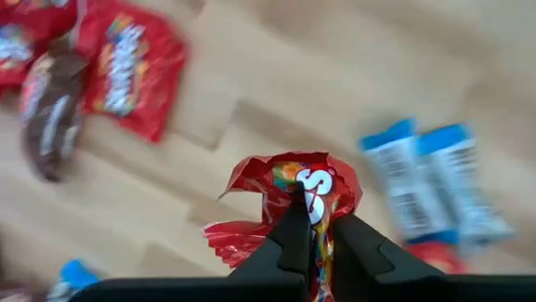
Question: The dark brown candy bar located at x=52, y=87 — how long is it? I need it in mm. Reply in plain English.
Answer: It comes to about 87 millimetres.

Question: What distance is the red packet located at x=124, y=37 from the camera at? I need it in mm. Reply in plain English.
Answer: Approximately 190 millimetres.

